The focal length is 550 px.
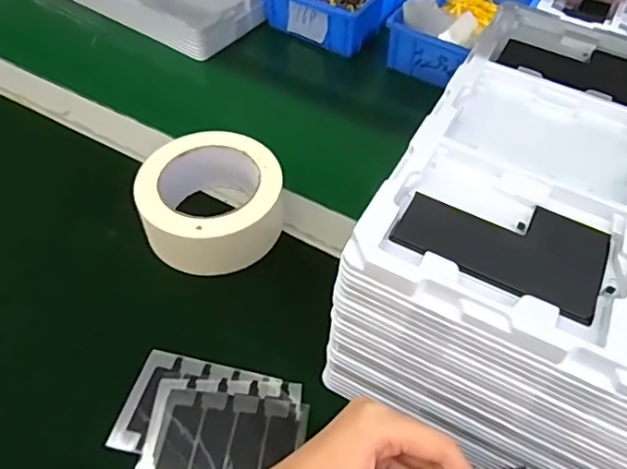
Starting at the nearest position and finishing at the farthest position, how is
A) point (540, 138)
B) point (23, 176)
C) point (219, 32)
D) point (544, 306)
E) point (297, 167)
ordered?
1. point (544, 306)
2. point (540, 138)
3. point (23, 176)
4. point (219, 32)
5. point (297, 167)

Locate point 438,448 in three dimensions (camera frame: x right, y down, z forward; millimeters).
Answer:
(63, 105, 276)

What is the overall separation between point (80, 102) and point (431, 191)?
0.397 metres

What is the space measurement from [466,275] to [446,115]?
11.8 centimetres

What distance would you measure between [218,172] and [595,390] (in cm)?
33.9

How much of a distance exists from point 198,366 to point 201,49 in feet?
1.197

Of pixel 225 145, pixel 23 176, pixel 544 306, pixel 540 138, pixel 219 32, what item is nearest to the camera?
pixel 544 306

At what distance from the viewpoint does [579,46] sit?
1.365 feet

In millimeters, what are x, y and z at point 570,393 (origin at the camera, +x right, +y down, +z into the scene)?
(123, 76, 260)

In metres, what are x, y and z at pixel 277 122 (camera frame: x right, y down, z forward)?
(-0.044, -0.142, 0.688)

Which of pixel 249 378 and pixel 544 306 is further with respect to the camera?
pixel 249 378

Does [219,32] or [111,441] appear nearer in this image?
[111,441]

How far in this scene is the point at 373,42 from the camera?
2.123 ft

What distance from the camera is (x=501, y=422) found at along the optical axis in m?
0.305

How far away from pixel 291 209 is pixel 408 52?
0.821 feet

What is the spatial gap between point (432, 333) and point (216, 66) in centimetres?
46.9

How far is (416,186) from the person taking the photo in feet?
1.019

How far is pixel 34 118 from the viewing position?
1.767 feet

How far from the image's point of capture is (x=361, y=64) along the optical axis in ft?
2.154

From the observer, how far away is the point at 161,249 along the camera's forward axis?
442 millimetres

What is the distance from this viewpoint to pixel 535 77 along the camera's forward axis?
0.383 metres

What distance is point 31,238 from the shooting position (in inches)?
18.60

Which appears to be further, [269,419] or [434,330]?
[269,419]
